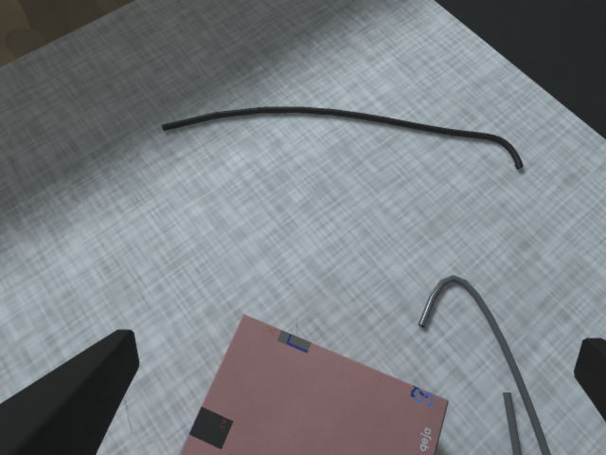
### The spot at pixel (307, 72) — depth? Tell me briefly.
Depth: 31.7 cm.

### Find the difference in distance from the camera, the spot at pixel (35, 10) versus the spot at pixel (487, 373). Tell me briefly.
My estimate is 12.2 cm.

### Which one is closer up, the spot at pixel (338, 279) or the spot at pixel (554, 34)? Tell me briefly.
It's the spot at pixel (338, 279).

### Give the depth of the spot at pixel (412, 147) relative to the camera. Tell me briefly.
Roughly 29.4 cm from the viewpoint.

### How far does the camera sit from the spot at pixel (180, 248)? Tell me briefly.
Roughly 26.3 cm.

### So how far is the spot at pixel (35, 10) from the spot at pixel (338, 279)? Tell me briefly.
Approximately 34.5 cm.

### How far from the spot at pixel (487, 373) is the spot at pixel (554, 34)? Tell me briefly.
I get 130.9 cm.

